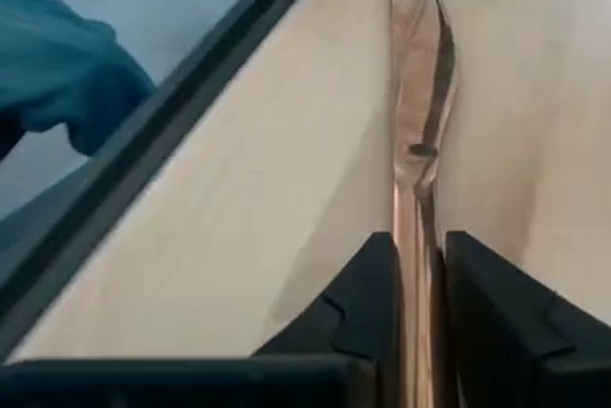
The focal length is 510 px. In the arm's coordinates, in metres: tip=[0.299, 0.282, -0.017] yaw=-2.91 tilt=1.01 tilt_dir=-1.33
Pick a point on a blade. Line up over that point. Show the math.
Blade: pixel (416, 54)
Going straight down, the gripper lands at: (416, 252)
Error right in the image ≈ 0.003 m
Error up in the image ≈ 0.059 m
Image right, in the arm's axes = (cos(yaw), sin(yaw)) = (cos(-2.91), sin(-2.91)) = (-0.973, -0.230)
Image up, in the arm's axes = (-sin(yaw), cos(yaw)) = (0.230, -0.973)
Move = error right × image right + error up × image up = 0.003 × (-0.973, -0.230) + 0.059 × (0.230, -0.973) = (0.011, -0.058) m
Target = tip + move = (0.299, 0.282) + (0.011, -0.058) = (0.310, 0.224) m
Distance to move = √(0.011² + (-0.058)²) = 0.059 m
Lined up to begin with (within 0.02 m)? 0.059 ≥ 0.02, so no
